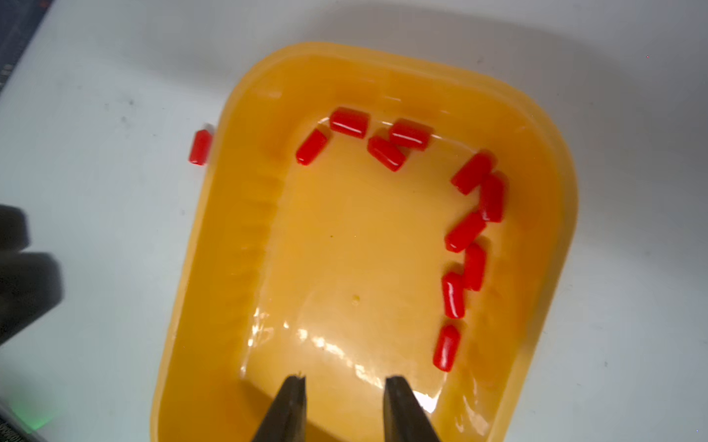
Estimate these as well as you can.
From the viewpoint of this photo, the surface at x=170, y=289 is 10.0 in away.
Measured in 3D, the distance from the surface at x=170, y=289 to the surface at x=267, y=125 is 5.9 in.
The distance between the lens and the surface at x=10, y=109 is 11.3 in.
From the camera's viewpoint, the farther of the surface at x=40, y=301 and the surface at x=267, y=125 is the surface at x=267, y=125.
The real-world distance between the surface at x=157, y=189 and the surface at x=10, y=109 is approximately 7.2 in.
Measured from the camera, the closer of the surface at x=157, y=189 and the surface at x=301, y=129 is the surface at x=301, y=129.
